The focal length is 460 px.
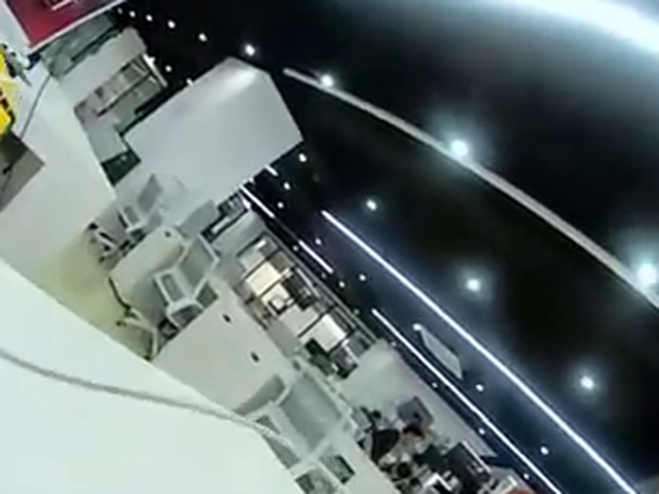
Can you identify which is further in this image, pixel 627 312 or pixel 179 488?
pixel 627 312

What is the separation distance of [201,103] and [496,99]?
127.56 inches

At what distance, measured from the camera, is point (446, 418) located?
4.472m

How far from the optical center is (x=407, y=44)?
3.177m

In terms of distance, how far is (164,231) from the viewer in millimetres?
3635

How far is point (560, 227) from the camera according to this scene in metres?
2.666

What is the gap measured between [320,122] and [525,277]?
9.227 feet

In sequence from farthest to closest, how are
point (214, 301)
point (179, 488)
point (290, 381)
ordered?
point (214, 301) → point (290, 381) → point (179, 488)

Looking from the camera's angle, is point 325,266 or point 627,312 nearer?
point 627,312

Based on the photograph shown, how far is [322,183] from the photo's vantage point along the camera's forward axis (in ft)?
17.221

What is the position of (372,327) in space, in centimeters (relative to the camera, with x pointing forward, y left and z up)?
(496.2, -47.6, -87.9)

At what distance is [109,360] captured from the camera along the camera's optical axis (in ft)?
2.088

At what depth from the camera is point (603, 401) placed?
3582mm

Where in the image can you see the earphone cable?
[44,371]

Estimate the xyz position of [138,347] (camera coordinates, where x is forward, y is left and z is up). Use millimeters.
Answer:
(3028, 1379, -658)

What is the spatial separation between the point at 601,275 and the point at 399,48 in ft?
7.394

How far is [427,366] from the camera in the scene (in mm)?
4668

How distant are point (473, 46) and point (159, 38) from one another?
4256 millimetres
